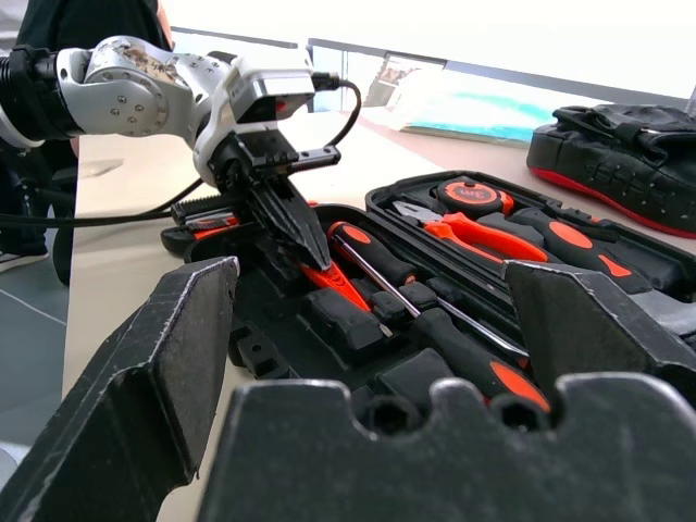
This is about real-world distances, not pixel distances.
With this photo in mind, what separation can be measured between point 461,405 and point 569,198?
461 mm

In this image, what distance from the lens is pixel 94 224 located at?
0.349 metres

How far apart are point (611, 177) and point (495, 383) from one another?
1.045ft

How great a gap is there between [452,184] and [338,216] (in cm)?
12.3

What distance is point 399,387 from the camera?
0.189 m

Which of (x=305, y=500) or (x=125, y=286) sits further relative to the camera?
(x=125, y=286)

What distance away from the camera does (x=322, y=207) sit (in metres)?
0.336

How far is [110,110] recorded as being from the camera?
0.294 m

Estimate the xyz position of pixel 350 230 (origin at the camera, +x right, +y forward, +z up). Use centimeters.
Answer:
(0.5, 30.7, 2.0)

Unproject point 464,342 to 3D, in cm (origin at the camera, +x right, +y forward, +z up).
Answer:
(6.0, 21.3, -4.2)

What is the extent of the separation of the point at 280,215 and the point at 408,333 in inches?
4.30

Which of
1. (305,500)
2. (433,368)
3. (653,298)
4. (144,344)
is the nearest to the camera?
(305,500)

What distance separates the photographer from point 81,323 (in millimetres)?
256

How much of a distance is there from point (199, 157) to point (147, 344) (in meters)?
0.254

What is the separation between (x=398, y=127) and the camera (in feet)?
2.116

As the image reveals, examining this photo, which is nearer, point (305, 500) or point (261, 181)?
point (305, 500)

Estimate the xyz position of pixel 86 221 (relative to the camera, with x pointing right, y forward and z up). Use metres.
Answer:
(-0.209, 0.347, 0.030)

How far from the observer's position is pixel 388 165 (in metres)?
0.515

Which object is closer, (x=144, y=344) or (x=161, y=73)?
(x=144, y=344)

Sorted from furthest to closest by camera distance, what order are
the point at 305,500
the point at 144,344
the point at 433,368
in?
the point at 433,368
the point at 144,344
the point at 305,500

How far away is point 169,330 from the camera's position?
64 mm

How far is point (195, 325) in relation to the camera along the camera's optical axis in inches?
2.88

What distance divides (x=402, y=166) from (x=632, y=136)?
231 millimetres
